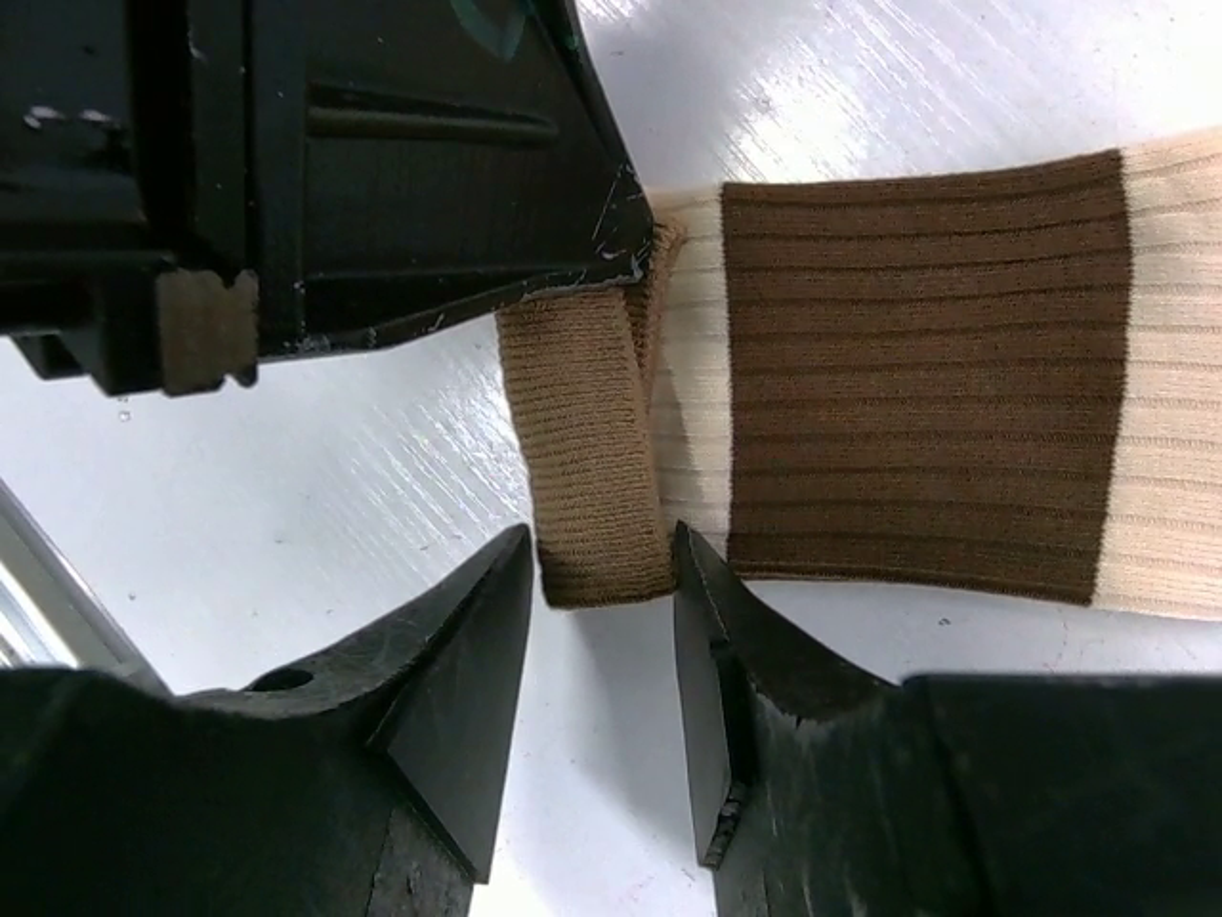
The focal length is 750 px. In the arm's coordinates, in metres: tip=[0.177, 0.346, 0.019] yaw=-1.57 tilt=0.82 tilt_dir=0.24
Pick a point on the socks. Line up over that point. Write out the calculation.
Socks: at (919, 363)
Spot straight below the gripper: (599, 547)
Error right in the picture ~ 0.059 m
Error up in the picture ~ 0.035 m
Picture right, in the arm's axes = (cos(yaw), sin(yaw)) = (cos(-1.57), sin(-1.57)) = (0.001, -1.000)
Picture up, in the arm's axes = (-sin(yaw), cos(yaw)) = (1.000, 0.001)
Move = error right * picture right + error up * picture up = 0.059 * (0.001, -1.000) + 0.035 * (1.000, 0.001) = (0.035, -0.059) m
Target = tip + move = (0.177, 0.346) + (0.035, -0.059) = (0.212, 0.287) m
Length of the move = sqrt(0.035**2 + (-0.059)**2) = 0.069 m
Lined up to begin with (within 0.02 m)? 0.069 >= 0.02, so no
